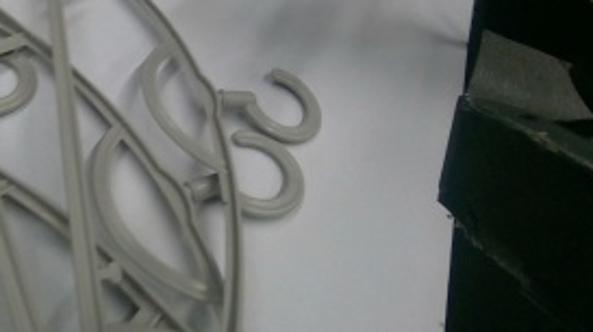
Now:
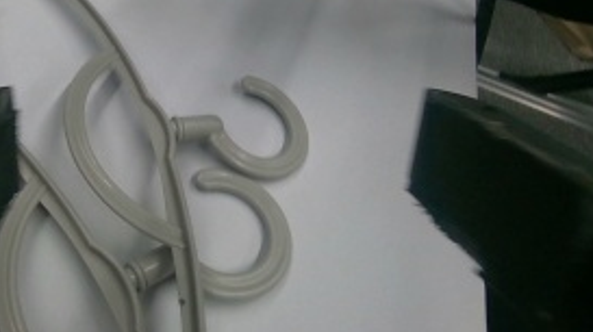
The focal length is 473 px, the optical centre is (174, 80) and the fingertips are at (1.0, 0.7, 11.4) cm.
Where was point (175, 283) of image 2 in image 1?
[220, 197]
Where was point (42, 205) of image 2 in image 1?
[124, 140]
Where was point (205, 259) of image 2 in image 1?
[240, 188]
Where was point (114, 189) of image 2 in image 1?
[177, 130]
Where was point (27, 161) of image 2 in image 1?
[111, 111]
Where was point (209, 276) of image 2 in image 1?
[243, 198]
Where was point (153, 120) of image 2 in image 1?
[204, 91]
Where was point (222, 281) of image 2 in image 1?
[253, 202]
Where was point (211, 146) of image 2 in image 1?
[247, 114]
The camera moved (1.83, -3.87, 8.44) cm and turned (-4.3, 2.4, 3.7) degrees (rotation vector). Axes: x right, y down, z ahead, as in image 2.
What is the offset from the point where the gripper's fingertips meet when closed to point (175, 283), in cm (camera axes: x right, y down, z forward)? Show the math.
In image 1: (220, 197)
Lens distortion: small
Without the rotation = (220, 197) rotated by (4.3, -2.4, -3.7) degrees = (206, 157)
Shift in y = 157 - 283 = -126 px
Pixels from centre = 157 - 80 = 77 px
Depth = (focal length * move down - pixels from centre * move ahead) / shift = (473 * (-3.87) - 77 * 8.44) / (-126) = (-1830.51 - 649.88) / (-126) = -2480.39 / (-126) = 19.7 cm
Right of the camera = (x - centre x) * depth / focal length = (175 - 174) * 19.7 / 473 = 0.0 cm
Down from the camera = (y - centre y) * depth / focal length = (283 - 80) * 19.7 / 473 = 8.5 cm
Offset = (right, down, depth) - fingertips = (0.0, 8.5, 19.7) - (1.0, 0.7, 11.4) = (-1.0, 7.8, 8.3) cm
Between the fingers? no
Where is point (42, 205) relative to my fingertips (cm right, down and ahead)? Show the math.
In image 1: (124, 140)
Lens distortion: small
Without the rotation = (124, 140) rotated by (4.3, -2.4, -3.7) degrees = (107, 108)
Shift in y = 108 - 205 = -97 px
Pixels from centre = 108 - 80 = 28 px
Depth = (focal length * move down - pixels from centre * move ahead) / shift = (473 * (-3.87) - 28 * 8.44) / (-97) = (-1830.51 - 236.32) / (-97) = -2066.83 / (-97) = 21.3 cm
Right of the camera = (x - centre x) * depth / focal length = (42 - 174) * 21.3 / 473 = -5.9 cm
Down from the camera = (y - centre y) * depth / focal length = (205 - 80) * 21.3 / 473 = 5.6 cm
Offset = (right, down, depth) - fingertips = (-5.9, 5.6, 21.3) - (1.0, 0.7, 11.4) = (-6.9, 4.9, 9.9) cm
Between the fingers? no
